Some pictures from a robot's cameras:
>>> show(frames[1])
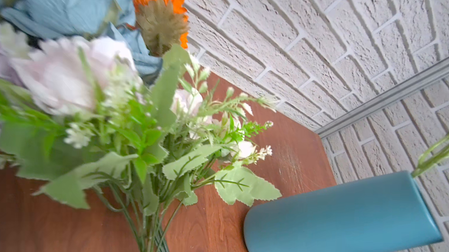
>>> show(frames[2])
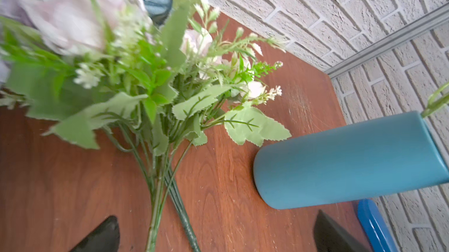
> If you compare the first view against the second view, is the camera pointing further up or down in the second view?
Down.
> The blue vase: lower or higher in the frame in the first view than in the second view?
Lower.
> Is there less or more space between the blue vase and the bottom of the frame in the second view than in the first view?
More.
